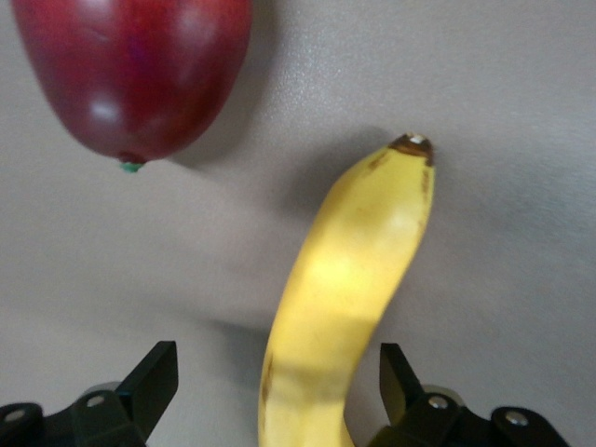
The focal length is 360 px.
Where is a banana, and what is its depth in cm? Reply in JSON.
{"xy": [358, 249], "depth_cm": 11.7}
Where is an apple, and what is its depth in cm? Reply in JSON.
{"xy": [137, 74], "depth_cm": 9.7}
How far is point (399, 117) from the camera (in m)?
0.14
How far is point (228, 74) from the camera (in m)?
0.11
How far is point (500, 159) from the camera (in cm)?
13.6
